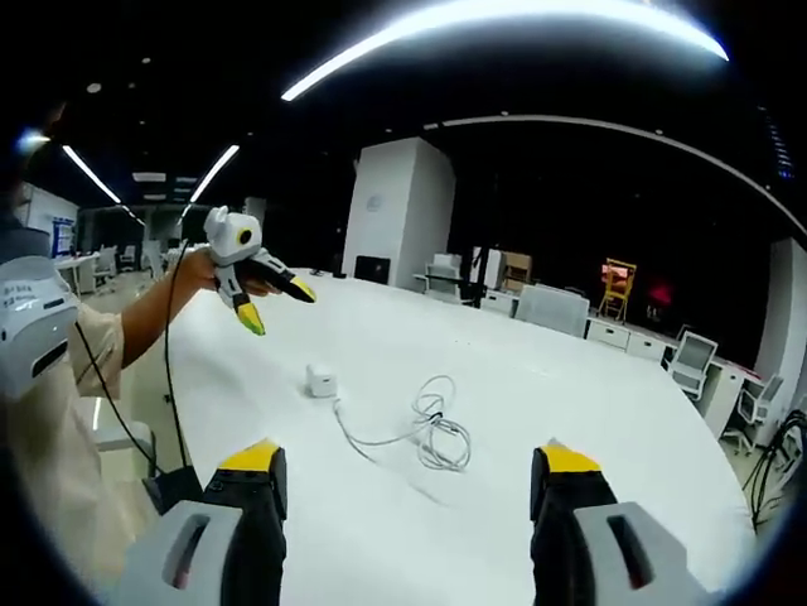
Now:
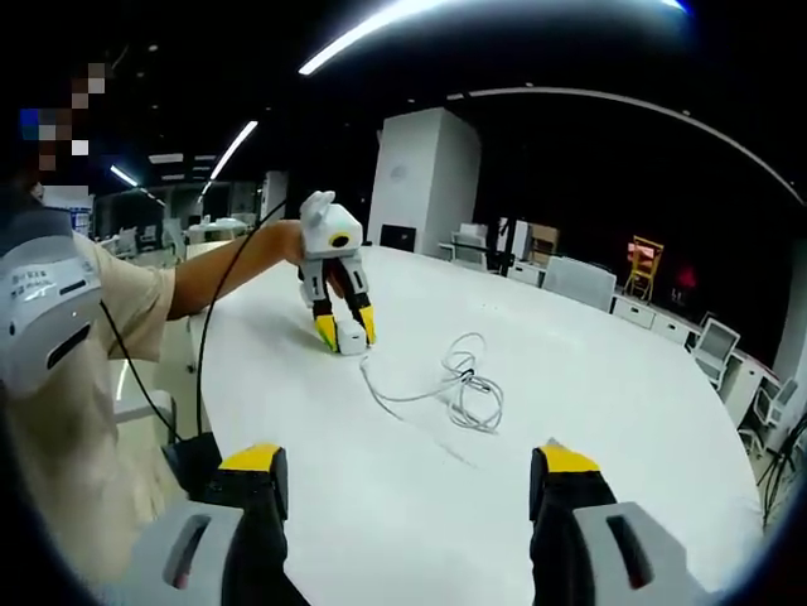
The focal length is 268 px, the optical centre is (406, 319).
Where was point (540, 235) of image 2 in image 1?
[513, 262]
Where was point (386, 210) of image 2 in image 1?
[361, 240]
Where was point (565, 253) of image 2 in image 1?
[538, 279]
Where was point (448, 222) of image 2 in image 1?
[422, 253]
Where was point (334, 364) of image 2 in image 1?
[307, 406]
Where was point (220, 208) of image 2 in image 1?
[198, 233]
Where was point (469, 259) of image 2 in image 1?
[443, 290]
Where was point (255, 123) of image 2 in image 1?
[236, 147]
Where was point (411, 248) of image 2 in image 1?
[385, 279]
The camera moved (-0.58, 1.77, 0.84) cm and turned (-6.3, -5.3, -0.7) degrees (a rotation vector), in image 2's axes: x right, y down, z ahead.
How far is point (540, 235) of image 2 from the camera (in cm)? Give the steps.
Same point in image 1: (513, 262)
Lens distortion: too large to triangulate
Depth by eye ≈ 279.9 cm
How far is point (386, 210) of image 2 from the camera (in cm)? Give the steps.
Same point in image 1: (361, 240)
Lens distortion: small
Corrected for the turn = (361, 240) rotated by (6.3, 5.3, 0.7) degrees = (386, 207)
Disparity in y = 207 - 210 = -3 px, too small to triangulate
Depth by eye ≈ 312.9 cm
